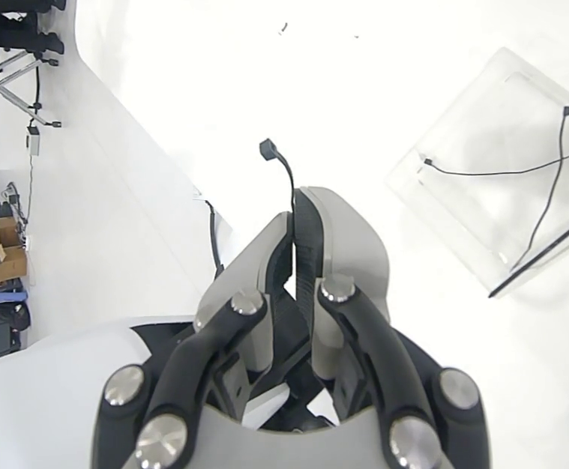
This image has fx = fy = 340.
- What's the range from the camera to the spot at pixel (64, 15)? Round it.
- Estimated at 226 cm.
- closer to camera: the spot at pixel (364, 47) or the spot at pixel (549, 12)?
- The spot at pixel (549, 12) is nearer the lens.
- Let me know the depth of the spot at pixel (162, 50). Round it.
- 41 cm from the camera.
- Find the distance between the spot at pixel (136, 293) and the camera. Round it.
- Looks like 230 cm.
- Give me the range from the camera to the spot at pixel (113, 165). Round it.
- Depth: 216 cm.
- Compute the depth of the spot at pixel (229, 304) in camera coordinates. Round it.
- 9 cm.
